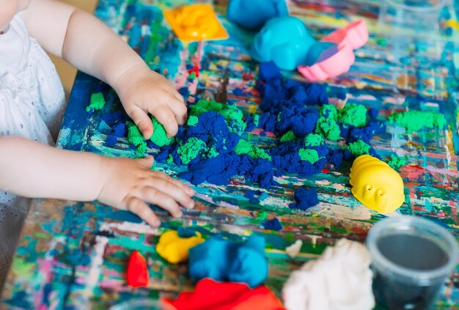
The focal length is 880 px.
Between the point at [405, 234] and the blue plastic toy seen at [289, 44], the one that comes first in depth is the point at [405, 234].
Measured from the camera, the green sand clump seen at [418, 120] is 96 cm away.
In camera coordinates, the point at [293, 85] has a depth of 99 cm.
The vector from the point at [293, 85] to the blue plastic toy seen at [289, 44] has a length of 5 cm.
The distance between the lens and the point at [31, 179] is 84 cm.
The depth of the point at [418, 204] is 88 cm.
